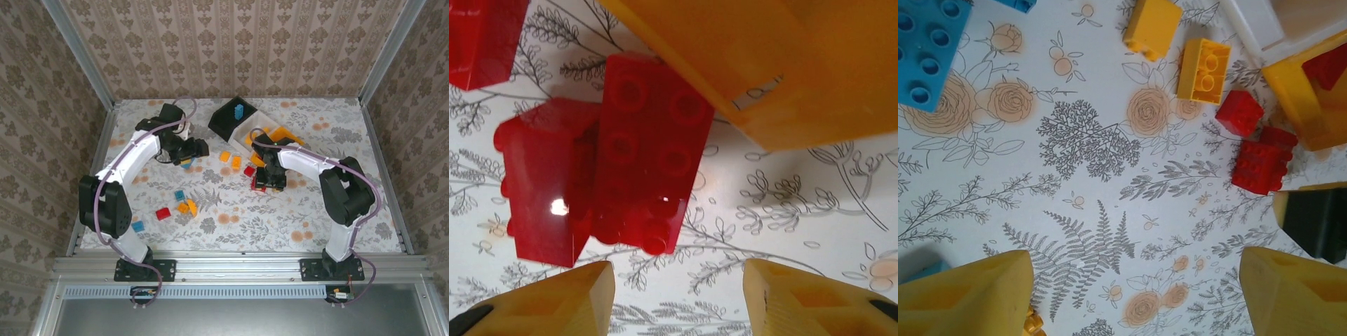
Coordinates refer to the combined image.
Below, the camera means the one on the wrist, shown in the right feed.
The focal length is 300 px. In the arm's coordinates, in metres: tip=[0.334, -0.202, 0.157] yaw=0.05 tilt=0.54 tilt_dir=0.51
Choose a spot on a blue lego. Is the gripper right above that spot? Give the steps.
Blue lego: pixel (921, 41)
Spot straight below the gripper: (1042, 163)
Gap right in the picture ≈ -0.060 m
Gap up in the picture ≈ 0.078 m
Picture right, in the arm's axes = (cos(yaw), sin(yaw)) = (cos(0.05), sin(0.05)) = (0.999, 0.050)
Picture up, in the arm's axes = (-sin(yaw), cos(yaw)) = (-0.050, 0.999)
Move = gap right × picture right + gap up × picture up = -0.060 × (0.999, 0.050) + 0.078 × (-0.050, 0.999) = (-0.064, 0.075) m
New position = tip + move = (0.334, -0.202) + (-0.064, 0.075) = (0.270, -0.127) m
Distance to move = √((-0.064)² + 0.075²) = 0.099 m
Lined up (within 0.02 m)? 0.099 ≥ 0.02, so no
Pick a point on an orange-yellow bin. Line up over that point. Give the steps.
Orange-yellow bin: pixel (1312, 114)
Spot straight below the gripper: (1042, 163)
Gap right in the picture ≈ 0.243 m
Gap up in the picture ≈ 0.025 m
Picture right, in the arm's axes = (cos(yaw), sin(yaw)) = (cos(0.05), sin(0.05)) = (0.999, 0.050)
Picture up, in the arm's axes = (-sin(yaw), cos(yaw)) = (-0.050, 0.999)
Move = gap right × picture right + gap up × picture up = 0.243 × (0.999, 0.050) + 0.025 × (-0.050, 0.999) = (0.242, 0.037) m
New position = tip + move = (0.334, -0.202) + (0.242, 0.037) = (0.576, -0.165) m
Distance to move = √(0.242² + 0.037²) = 0.245 m
Lined up to begin with (within 0.02 m)? 0.245 ≥ 0.02, so no
